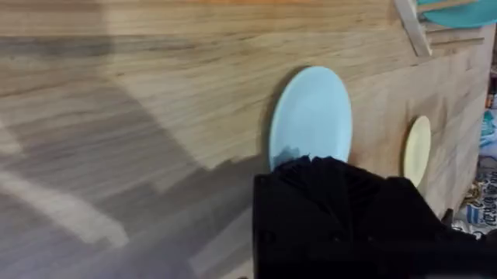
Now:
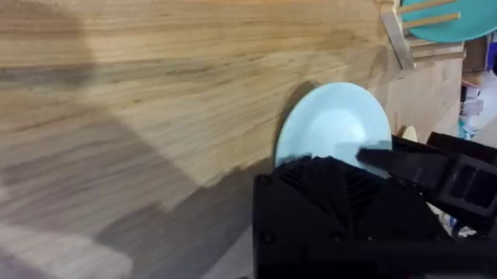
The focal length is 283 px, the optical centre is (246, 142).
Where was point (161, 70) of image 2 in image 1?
[144, 45]
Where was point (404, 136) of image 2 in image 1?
[413, 127]
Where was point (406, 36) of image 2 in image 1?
[421, 20]
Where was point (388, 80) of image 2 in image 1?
[399, 66]
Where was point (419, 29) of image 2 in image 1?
[434, 12]
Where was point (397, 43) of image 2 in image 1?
[411, 28]
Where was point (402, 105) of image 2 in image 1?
[416, 93]
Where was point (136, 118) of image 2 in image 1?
[118, 91]
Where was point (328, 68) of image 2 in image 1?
[328, 51]
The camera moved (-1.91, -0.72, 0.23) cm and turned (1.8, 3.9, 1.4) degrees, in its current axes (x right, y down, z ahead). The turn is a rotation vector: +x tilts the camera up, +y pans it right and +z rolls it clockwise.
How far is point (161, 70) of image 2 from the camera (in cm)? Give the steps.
In image 1: (144, 45)
Lens distortion: small
Corrected for the turn = (144, 45) rotated by (-1.8, -3.9, -1.4) degrees = (121, 55)
Shift in x = 121 - 161 = -40 px
Pixels from centre = 121 - 246 = -125 px
Depth = (focal length * move right - pixels from centre * move ahead) / shift = (283 * (-1.91) - (-125) * 0.23) / (-40) = (-540.53 - (-28.75)) / (-40) = -511.78 / (-40) = 12.8 cm
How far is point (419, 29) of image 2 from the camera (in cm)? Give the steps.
In image 1: (434, 12)
Lens distortion: small
Corrected for the turn = (434, 12) rotated by (-1.8, -3.9, -1.4) degrees = (402, 24)
Shift in x = 402 - 419 = -17 px
Pixels from centre = 402 - 246 = 156 px
Depth = (focal length * move right - pixels from centre * move ahead) / shift = (283 * (-1.91) - 156 * 0.23) / (-17) = (-540.53 - 35.88) / (-17) = -576.41 / (-17) = 33.9 cm
